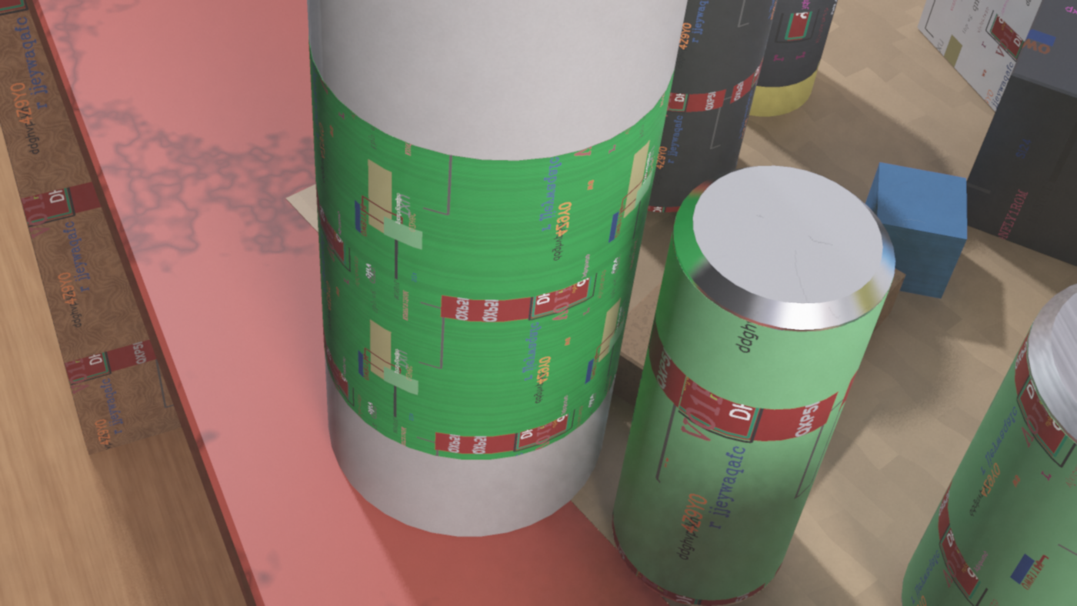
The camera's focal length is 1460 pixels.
The block at (921, 224) appears at a camera distance of 49.8 centimeters.
The can at (745, 377) appears at a camera distance of 34.5 centimeters.
Between the spot at (518, 110) and the spot at (45, 121), the one that comes first in depth is the spot at (518, 110).
Between the spot at (636, 293) and the spot at (555, 123), the one that lies farther from the camera is the spot at (636, 293).
